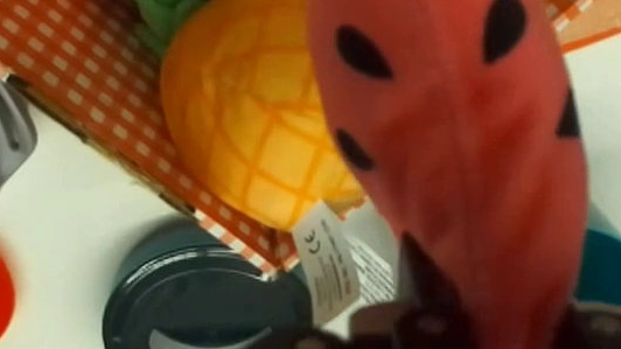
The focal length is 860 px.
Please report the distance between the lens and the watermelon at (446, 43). From the look of it, the watermelon at (446, 43) is 5.6 inches from the camera.
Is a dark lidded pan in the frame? yes
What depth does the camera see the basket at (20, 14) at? The basket at (20, 14) lies at roughly 12.6 inches from the camera.
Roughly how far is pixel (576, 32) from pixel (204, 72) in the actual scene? The actual distance between pixel (576, 32) and pixel (204, 72) is close to 8.6 inches.
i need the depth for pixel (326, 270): Pixel (326, 270) is at a depth of 11.5 inches.
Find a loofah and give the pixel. I'd need a view that shows the loofah, and this one doesn't.
